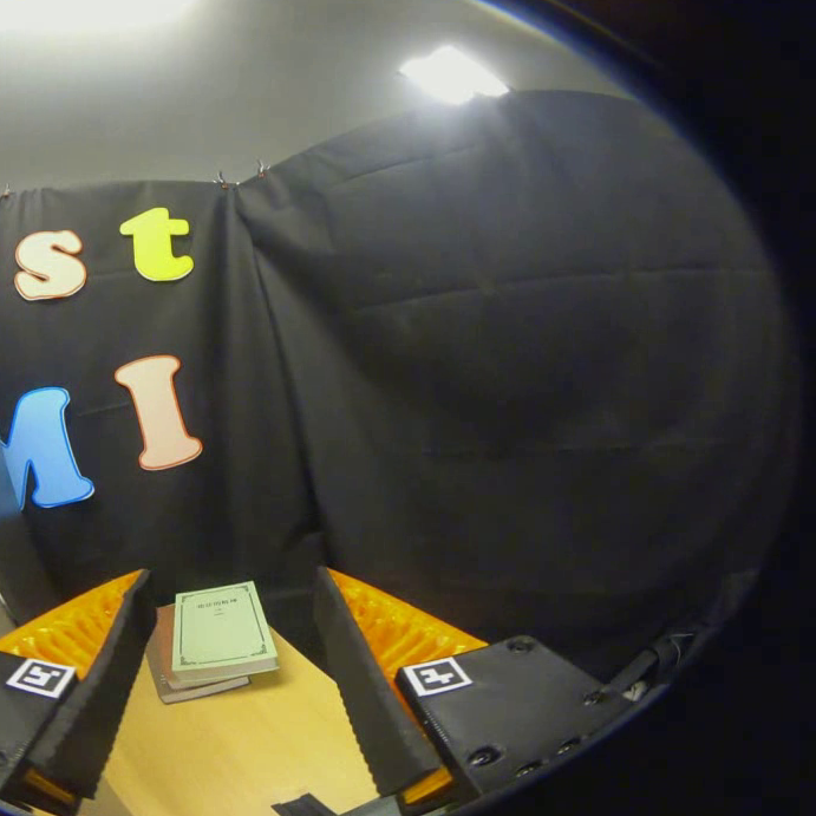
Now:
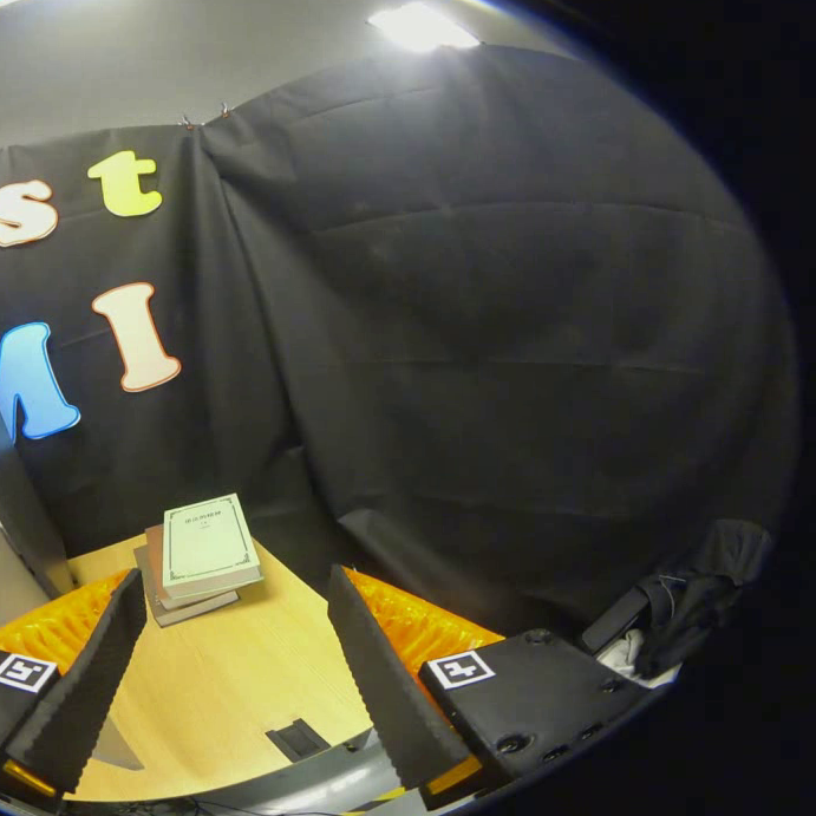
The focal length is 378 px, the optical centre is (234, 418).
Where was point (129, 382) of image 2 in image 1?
[147, 459]
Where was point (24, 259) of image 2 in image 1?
[48, 316]
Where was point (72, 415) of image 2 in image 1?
[86, 487]
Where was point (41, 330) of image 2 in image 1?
[60, 396]
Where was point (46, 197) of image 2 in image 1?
[76, 251]
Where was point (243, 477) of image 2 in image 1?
[260, 561]
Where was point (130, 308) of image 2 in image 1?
[154, 382]
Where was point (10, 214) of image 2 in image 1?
[37, 265]
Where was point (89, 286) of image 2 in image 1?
[113, 354]
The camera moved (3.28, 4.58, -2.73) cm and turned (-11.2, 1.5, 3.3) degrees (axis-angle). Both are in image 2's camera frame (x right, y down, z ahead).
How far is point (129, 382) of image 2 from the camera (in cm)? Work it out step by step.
Match in image 1: (147, 459)
Lens distortion: small
Corrected for the turn = (147, 459) rotated by (11.2, -1.5, -3.3) degrees = (137, 390)
Parallax in x = 137 - 129 = 8 px, too small to triangulate
Depth ≈ 93.6 cm
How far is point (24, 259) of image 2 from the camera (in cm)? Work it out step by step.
Match in image 1: (48, 316)
Lens distortion: too large to triangulate
Depth ≈ 76.5 cm
